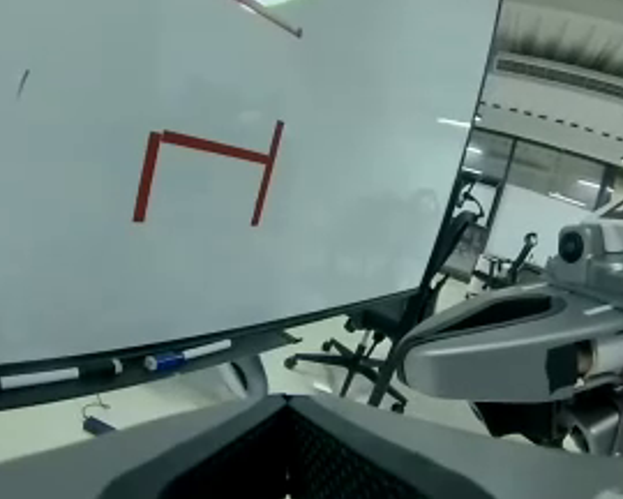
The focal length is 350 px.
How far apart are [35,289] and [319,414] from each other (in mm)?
266

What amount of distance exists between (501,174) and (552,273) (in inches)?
185.41

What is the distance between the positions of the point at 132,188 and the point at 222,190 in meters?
0.10

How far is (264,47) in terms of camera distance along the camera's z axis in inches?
12.46

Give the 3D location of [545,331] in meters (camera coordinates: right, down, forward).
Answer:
(0.101, 0.036, 0.135)

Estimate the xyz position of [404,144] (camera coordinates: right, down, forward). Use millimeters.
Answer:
(169, -187, 601)

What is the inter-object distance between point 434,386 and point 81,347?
30.3cm

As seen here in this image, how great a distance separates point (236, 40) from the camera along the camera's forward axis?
0.29 meters

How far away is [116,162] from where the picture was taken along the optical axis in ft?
0.83

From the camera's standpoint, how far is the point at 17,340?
0.23 metres

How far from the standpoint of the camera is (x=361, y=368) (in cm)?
201.4

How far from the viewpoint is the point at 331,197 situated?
0.49 meters

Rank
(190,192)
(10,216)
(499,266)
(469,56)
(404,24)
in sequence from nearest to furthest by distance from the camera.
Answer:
1. (10,216)
2. (190,192)
3. (404,24)
4. (469,56)
5. (499,266)

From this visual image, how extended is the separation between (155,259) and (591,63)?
149.68 inches

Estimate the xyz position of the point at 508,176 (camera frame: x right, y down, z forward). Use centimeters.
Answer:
(260.5, -93.3, 423.2)

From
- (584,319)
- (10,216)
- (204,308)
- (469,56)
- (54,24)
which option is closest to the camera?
(584,319)

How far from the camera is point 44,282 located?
0.786 ft

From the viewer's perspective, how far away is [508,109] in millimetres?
3844

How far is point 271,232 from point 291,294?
11.9 centimetres

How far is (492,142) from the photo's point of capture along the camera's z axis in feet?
13.56

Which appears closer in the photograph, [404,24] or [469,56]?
[404,24]

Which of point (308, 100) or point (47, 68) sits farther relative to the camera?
point (308, 100)

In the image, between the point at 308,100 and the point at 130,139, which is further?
the point at 308,100
